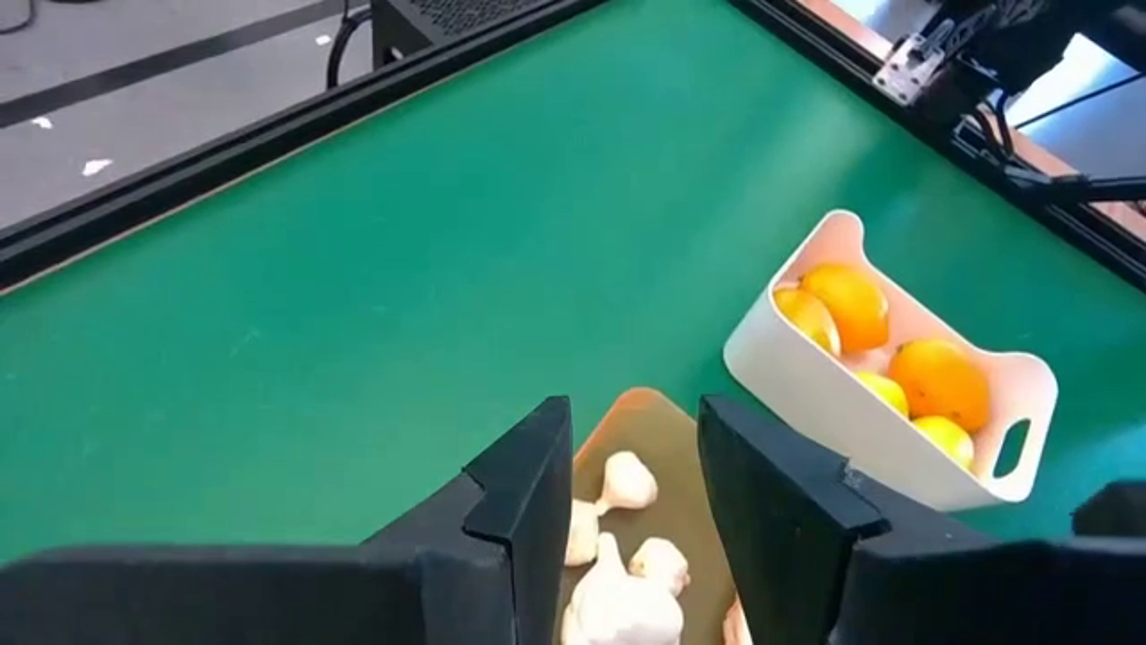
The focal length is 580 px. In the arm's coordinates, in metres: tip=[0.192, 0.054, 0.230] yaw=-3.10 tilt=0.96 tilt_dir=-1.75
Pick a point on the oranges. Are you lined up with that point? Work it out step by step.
Oranges: at (932, 380)
Going straight down, the gripper lands at: (457, 602)
Gap right in the image: about 0.308 m
Gap up in the image: about 0.148 m
Image right, in the arm's axes = (cos(yaw), sin(yaw)) = (cos(-3.10), sin(-3.10)) = (-0.999, -0.042)
Image up, in the arm's axes = (-sin(yaw), cos(yaw)) = (0.042, -0.999)
Move = gap right * image right + gap up * image up = 0.308 * (-0.999, -0.042) + 0.148 * (0.042, -0.999) = (-0.301, -0.161) m
Target = tip + move = (0.192, 0.054) + (-0.301, -0.161) = (-0.109, -0.107) m
Length of the move = sqrt((-0.301)^2 + (-0.161)^2) = 0.341 m
Lined up (within 0.02 m)? 0.341 >= 0.02, so no
